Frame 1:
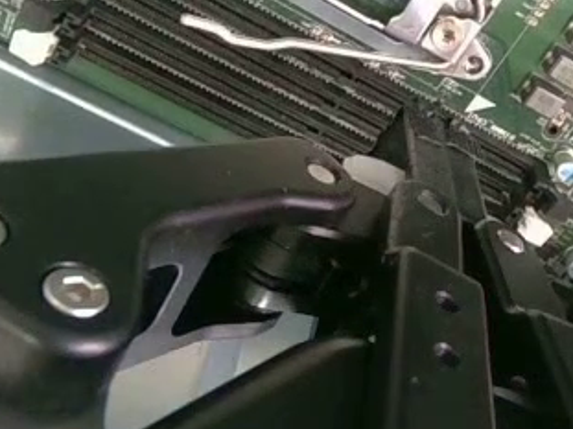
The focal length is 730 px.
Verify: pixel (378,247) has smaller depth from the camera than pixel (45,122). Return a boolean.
True
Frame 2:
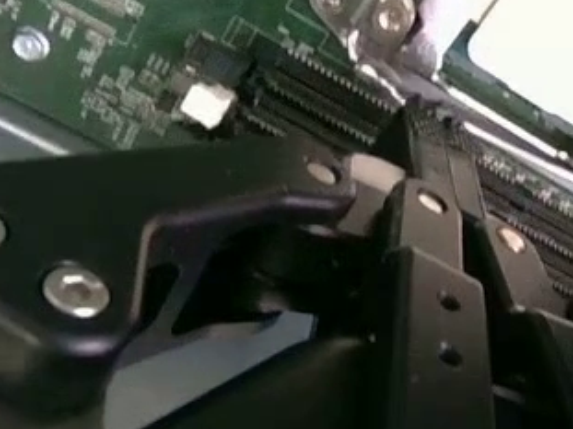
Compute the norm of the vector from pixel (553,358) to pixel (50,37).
Approximately 13.2 cm.
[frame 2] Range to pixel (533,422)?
Approximately 8.7 cm.
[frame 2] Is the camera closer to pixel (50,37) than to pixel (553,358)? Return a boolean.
False
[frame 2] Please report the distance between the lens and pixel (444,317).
Approximately 8.7 cm.
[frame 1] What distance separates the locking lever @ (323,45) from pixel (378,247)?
Approximately 10.5 cm.
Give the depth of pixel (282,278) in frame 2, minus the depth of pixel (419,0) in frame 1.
-7.3 cm.
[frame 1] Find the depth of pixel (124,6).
Approximately 20.2 cm.
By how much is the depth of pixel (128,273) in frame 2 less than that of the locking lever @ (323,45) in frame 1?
12.2 cm.
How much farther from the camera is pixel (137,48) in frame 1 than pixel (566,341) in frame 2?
11.5 cm.
